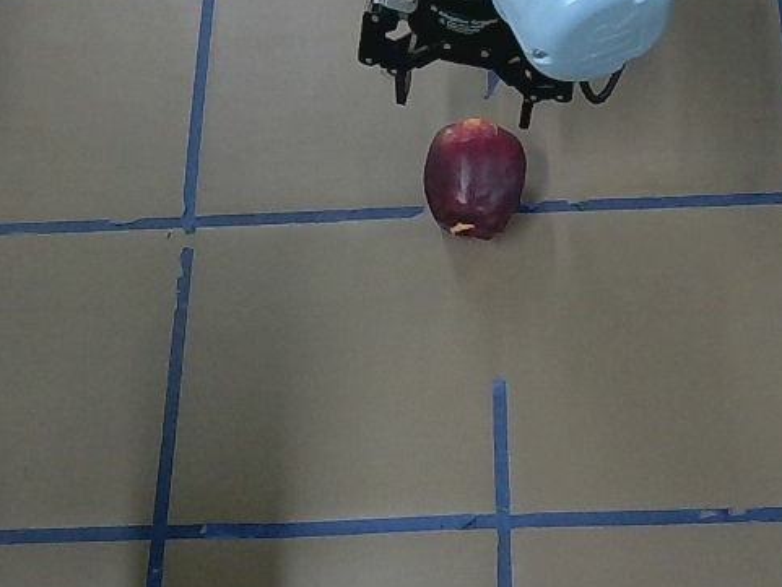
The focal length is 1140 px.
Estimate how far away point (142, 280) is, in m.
0.875
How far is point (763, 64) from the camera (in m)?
0.928
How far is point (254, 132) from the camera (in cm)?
92.6
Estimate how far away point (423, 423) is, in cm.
81.6
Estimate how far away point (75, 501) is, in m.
0.806
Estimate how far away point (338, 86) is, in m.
0.939
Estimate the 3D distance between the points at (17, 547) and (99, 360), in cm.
14.2
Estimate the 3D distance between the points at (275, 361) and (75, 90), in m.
0.305
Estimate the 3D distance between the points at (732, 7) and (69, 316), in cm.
58.7
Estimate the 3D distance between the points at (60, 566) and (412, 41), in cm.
43.8
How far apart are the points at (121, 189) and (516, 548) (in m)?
0.420
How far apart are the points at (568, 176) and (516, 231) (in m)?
0.066
